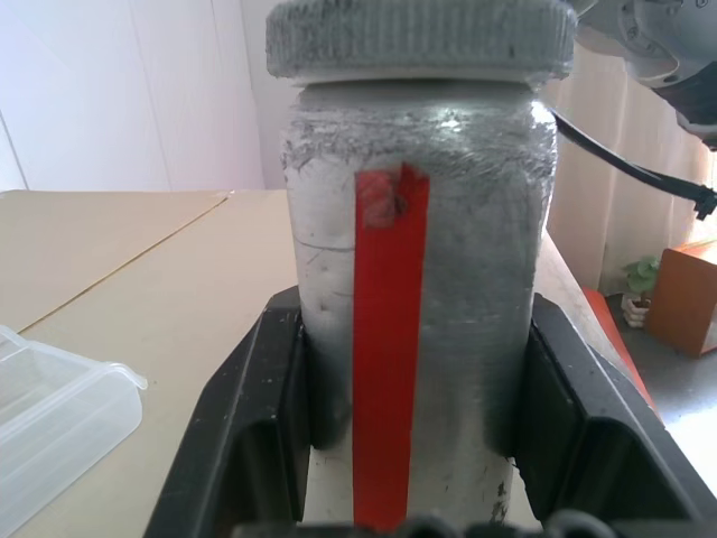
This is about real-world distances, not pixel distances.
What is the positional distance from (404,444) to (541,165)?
0.152 ft

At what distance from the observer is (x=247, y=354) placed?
69 millimetres

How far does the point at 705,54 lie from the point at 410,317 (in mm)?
237

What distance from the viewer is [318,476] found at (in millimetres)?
82

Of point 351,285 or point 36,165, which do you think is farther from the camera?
point 36,165

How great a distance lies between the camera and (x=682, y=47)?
8.02 inches

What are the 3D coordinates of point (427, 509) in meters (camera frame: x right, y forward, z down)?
(0.012, 0.076, 0.041)

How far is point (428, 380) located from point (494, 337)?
0.038 feet

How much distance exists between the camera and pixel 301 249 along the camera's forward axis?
0.224 ft

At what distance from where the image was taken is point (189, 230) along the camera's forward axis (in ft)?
1.66

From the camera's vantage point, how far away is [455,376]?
6.6 cm

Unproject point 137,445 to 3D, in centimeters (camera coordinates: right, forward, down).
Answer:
(-10.5, 20.9, 8.3)

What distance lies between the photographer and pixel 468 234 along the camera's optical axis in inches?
2.35

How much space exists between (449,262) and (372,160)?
1.7cm

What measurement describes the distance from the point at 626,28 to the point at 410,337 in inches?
8.17

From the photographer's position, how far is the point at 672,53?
204 millimetres

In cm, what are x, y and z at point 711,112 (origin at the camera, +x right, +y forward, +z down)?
(18.5, 22.7, -8.4)

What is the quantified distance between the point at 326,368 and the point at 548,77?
0.179ft

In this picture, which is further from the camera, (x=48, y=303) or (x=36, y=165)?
(x=36, y=165)

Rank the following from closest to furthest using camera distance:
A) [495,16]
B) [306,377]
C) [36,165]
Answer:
[495,16]
[306,377]
[36,165]

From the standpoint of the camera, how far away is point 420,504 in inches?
2.96

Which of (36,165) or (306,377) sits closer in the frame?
(306,377)

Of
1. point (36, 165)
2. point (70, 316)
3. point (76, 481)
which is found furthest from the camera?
point (36, 165)
